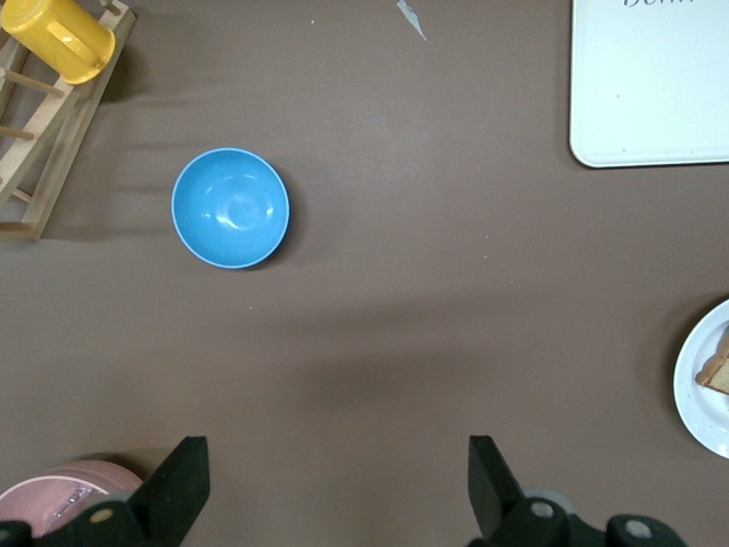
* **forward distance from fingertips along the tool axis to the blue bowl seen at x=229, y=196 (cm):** 37.8
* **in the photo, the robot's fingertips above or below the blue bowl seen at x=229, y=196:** below
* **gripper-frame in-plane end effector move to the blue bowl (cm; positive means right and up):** [-15.7, +12.8]
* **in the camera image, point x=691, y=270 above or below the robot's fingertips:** above
